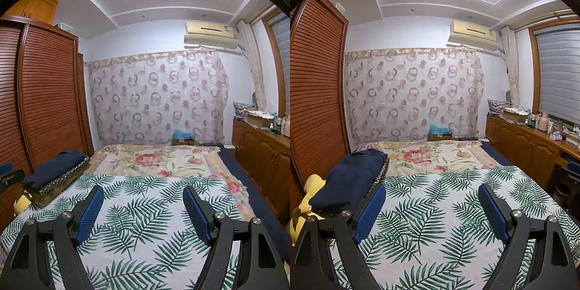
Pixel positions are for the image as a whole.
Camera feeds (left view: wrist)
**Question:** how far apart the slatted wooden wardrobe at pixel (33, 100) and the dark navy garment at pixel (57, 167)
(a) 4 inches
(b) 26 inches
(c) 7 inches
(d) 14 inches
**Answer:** (b)

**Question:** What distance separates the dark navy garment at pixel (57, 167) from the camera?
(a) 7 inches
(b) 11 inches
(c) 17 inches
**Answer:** (c)

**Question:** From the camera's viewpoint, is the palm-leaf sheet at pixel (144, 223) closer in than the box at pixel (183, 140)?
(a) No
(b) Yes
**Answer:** (b)

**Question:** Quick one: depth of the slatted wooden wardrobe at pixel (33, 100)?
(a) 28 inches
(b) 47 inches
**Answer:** (a)

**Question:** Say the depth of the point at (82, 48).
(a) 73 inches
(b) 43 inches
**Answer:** (a)

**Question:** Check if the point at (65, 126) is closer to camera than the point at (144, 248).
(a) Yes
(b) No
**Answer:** (b)

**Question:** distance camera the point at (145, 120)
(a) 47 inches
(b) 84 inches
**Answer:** (b)

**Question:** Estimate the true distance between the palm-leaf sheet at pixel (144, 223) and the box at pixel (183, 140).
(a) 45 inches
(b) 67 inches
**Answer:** (b)

